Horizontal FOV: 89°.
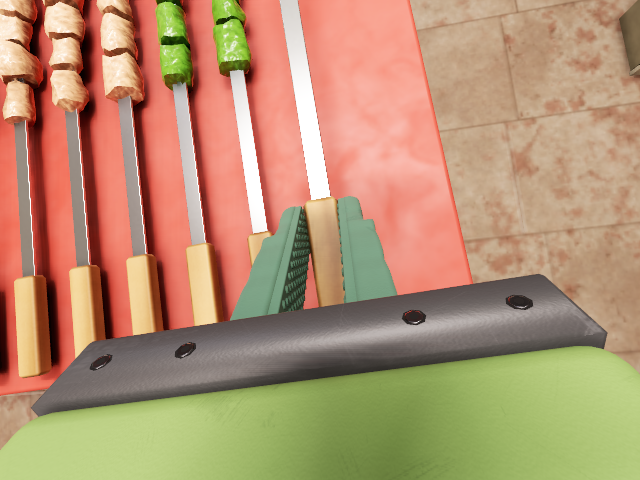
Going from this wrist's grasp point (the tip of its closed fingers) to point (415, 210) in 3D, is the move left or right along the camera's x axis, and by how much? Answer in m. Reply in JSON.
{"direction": "right", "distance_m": 0.071}

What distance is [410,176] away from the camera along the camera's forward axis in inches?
9.97

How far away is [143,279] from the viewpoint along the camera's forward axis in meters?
0.250

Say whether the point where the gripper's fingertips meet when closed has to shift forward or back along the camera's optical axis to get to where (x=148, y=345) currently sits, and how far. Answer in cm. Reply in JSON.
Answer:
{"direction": "back", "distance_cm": 10.8}

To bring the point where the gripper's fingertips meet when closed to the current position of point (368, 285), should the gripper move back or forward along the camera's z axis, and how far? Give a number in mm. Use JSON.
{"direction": "back", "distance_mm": 87}

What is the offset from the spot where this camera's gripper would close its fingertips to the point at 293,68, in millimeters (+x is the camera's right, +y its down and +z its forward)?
(-19, -97, 19)

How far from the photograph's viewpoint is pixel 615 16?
1.129m

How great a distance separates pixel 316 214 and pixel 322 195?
1.8 centimetres

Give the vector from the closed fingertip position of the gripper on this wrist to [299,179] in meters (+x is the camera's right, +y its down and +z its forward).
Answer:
(-0.019, -0.038, 0.079)

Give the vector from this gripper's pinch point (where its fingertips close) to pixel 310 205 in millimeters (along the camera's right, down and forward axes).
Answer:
(-7, -9, -4)

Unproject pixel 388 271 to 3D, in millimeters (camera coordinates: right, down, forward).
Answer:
(22, 10, 104)

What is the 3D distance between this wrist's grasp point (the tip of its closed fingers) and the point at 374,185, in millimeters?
88

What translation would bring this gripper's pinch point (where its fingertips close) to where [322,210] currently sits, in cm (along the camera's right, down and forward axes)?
(-0.1, -0.6, -0.5)

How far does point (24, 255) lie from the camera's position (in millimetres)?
272

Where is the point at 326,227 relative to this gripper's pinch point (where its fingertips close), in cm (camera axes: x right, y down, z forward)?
(0.1, 0.4, -0.6)

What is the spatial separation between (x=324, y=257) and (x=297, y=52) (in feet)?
0.431

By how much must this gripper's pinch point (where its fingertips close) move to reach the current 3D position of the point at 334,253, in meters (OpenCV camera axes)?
(0.006, 0.018, -0.008)

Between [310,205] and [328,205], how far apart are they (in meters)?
0.010

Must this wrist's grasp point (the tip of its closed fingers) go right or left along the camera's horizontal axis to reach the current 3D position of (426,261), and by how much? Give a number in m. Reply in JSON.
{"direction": "right", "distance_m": 0.078}

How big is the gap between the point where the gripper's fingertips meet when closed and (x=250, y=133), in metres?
0.117
